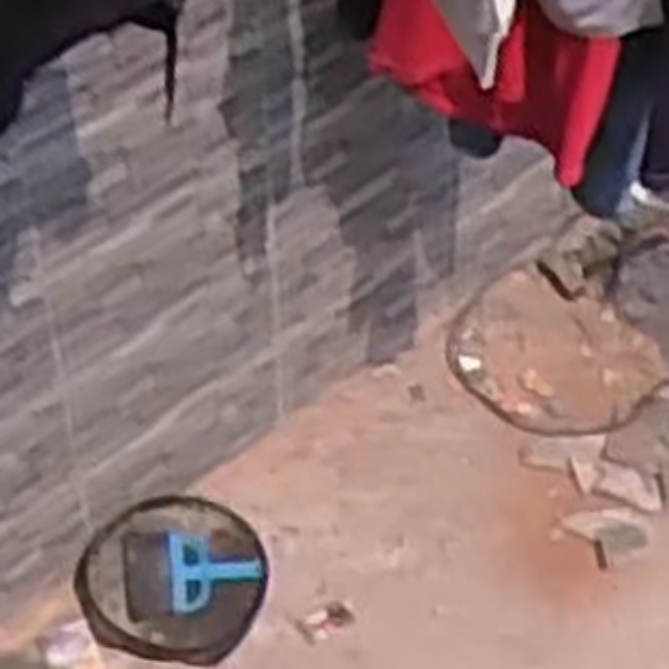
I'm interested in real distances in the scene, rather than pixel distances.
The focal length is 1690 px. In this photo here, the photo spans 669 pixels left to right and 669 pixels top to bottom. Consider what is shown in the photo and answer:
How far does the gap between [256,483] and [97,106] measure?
0.80 m

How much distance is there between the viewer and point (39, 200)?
2117 mm

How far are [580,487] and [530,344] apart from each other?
310 millimetres

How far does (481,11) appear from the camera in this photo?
169.4 centimetres

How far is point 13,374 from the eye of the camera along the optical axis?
89.05 inches

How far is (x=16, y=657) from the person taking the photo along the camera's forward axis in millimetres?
2455

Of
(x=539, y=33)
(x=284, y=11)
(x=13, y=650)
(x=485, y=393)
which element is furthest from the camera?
(x=485, y=393)

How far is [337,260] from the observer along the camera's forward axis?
2664mm

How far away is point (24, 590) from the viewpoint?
96.81 inches

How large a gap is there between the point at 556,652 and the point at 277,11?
1023 millimetres

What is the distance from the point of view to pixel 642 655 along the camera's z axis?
2498 millimetres

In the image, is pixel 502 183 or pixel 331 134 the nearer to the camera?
pixel 331 134

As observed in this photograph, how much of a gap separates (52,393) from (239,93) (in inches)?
19.00

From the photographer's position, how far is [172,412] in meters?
2.56

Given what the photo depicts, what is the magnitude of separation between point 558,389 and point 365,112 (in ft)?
2.20

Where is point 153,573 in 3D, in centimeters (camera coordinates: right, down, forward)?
(-26.7, 35.4, 251.4)

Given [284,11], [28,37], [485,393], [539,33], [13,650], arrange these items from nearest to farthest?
[28,37] → [539,33] → [284,11] → [13,650] → [485,393]

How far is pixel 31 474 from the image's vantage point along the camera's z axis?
2.38m

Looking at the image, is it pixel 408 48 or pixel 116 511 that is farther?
pixel 116 511

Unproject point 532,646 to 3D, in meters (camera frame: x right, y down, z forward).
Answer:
(0.297, 0.467, 2.505)

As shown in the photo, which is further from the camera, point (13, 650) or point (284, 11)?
point (13, 650)

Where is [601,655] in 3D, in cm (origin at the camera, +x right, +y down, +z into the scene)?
(40.1, 48.2, 250.9)

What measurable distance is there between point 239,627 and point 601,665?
54.4cm
